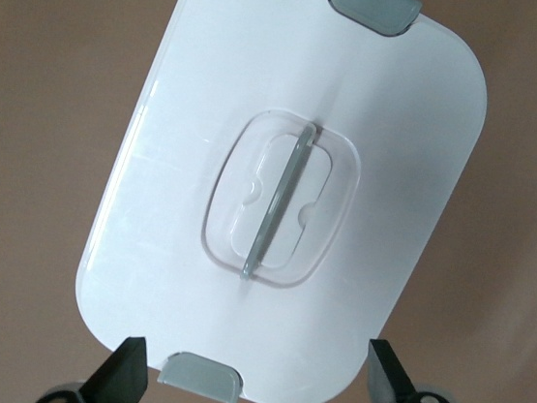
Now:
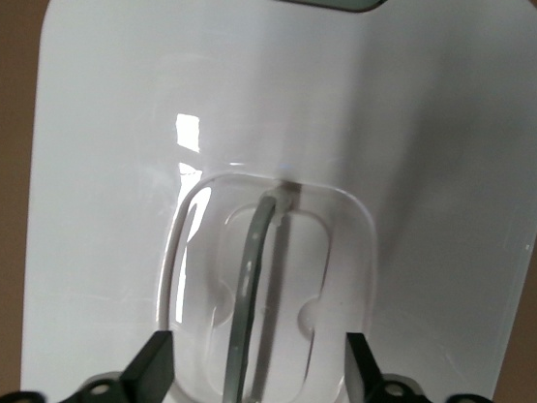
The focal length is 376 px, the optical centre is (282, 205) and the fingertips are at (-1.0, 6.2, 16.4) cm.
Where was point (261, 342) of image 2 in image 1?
[271, 223]
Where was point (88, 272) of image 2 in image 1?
[172, 149]
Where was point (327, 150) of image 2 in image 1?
[345, 112]
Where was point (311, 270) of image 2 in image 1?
[314, 184]
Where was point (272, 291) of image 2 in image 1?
[287, 190]
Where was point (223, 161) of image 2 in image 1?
[280, 102]
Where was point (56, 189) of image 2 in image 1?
[167, 88]
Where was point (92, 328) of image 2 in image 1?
[163, 187]
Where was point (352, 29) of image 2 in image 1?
[378, 45]
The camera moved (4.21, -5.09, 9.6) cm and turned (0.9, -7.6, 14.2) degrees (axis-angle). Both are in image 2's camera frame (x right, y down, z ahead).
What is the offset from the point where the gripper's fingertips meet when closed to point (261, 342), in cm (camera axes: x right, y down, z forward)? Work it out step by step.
Same point in image 1: (271, 223)
Lens distortion: small
Without the rotation = (271, 223) rotated by (-0.9, 7.6, -14.2) degrees = (326, 225)
Shift in y = 225 − 342 = -117 px
Pixels from centre = 225 − 205 = 20 px
Depth = (focal length × move down − pixels from centre × move ahead) / shift = (376 × (-5.09) − 20 × 9.6) / (-117) = (-1913.84 − 192) / (-117) = -2105.84 / (-117) = 18.0 cm
Right of the camera = (x − centre x) × depth / focal length = (261 − 282) × 18.0 / 376 = -1.0 cm
Down from the camera = (y − centre y) × depth / focal length = (342 − 205) × 18.0 / 376 = 6.6 cm
Offset = (right, down, depth) − fingertips = (-1.0, 6.6, 18.0) − (-1.0, 6.2, 16.4) = (0.0, 0.4, 1.6) cm
If I closed now, would that point be between the fingertips? maybe
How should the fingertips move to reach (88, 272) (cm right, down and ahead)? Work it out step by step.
Same point in image 1: (172, 149)
Lens distortion: small
Without the rotation = (172, 149) rotated by (-0.9, 7.6, -14.2) degrees = (215, 178)
Shift in x = 215 − 88 = 127 px
Pixels from centre = 215 − 282 = -67 px
Depth = (focal length × move right − pixels from centre × move ahead) / shift = (376 × 4.21 − (-67) × 9.6) / 127 = (1582.96 − (-643.2)) / 127 = 2226.16 / 127 = 17.5 cm
Right of the camera = (x − centre x) × depth / focal length = (88 − 282) × 17.5 / 376 = -9.0 cm
Down from the camera = (y − centre y) × depth / focal length = (272 − 205) × 17.5 / 376 = 3.1 cm
Offset = (right, down, depth) − fingertips = (-9.0, 3.1, 17.5) − (-1.0, 6.2, 16.4) = (-8.0, -3.1, 1.1) cm
If I closed now, would that point be between the fingertips? no
